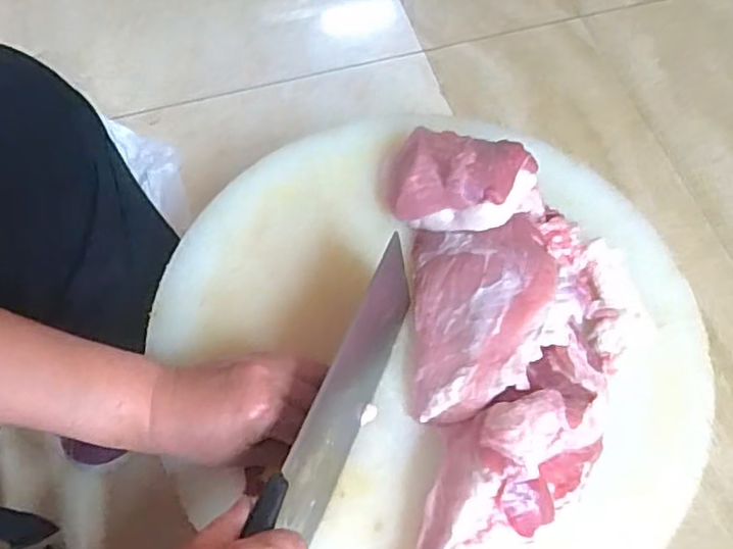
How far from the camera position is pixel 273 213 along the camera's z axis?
54.0 centimetres

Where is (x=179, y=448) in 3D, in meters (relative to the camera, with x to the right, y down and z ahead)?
(-0.113, 0.105, 0.400)

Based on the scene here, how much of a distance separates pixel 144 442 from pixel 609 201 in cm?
39.5

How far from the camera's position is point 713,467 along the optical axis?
724mm

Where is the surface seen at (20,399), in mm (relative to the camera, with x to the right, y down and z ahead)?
(-191, 69, 367)

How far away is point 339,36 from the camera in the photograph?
3.382 ft

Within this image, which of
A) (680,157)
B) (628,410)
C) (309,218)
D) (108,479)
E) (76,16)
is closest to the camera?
(628,410)

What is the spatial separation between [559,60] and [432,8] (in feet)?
0.715

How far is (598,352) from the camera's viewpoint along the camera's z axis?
0.483 metres

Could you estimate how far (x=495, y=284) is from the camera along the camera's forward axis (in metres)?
0.456

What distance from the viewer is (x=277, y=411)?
405 mm

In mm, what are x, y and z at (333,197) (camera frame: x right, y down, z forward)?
(-27, -63, 545)

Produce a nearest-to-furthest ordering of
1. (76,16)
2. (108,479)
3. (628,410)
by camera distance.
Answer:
(628,410) < (108,479) < (76,16)

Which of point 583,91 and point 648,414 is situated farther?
point 583,91

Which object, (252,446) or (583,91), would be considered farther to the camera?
(583,91)

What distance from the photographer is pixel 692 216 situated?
0.875 meters

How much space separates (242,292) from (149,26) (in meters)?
0.713

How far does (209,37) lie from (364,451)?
776 mm

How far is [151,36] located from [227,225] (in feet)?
2.091

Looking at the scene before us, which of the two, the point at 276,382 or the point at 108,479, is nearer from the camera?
the point at 276,382

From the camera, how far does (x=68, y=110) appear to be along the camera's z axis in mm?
451

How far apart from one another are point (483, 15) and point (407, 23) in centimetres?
12.4

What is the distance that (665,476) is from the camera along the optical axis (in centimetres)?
44.6
